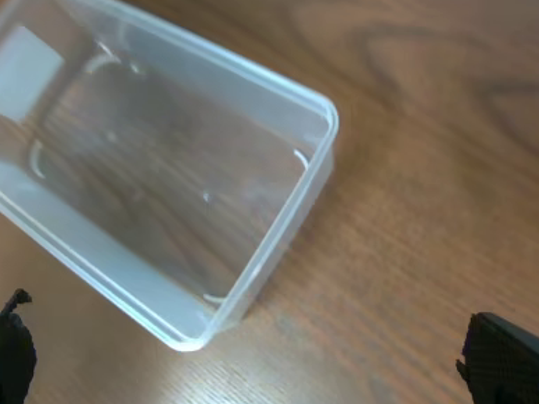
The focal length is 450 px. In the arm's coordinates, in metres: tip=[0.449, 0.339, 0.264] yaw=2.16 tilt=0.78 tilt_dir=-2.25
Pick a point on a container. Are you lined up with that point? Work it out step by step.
Container: pixel (141, 145)
Where the gripper would land if it went straight down: (344, 335)
Error right in the picture: about -0.182 m
Error up in the picture: about 0.171 m
Picture right, in the arm's axes = (cos(yaw), sin(yaw)) = (cos(2.16), sin(2.16)) = (-0.556, 0.831)
Picture up, in the arm's axes = (-sin(yaw), cos(yaw)) = (-0.831, -0.556)
Move = error right * picture right + error up * picture up = -0.182 * (-0.556, 0.831) + 0.171 * (-0.831, -0.556) = (-0.041, -0.246) m
Goal = tip + move = (0.449, 0.339) + (-0.041, -0.246) = (0.408, 0.093) m
Length of the move = sqrt((-0.041)^2 + (-0.246)^2) = 0.249 m
Lined up (within 0.02 m)? 0.249 >= 0.02, so no
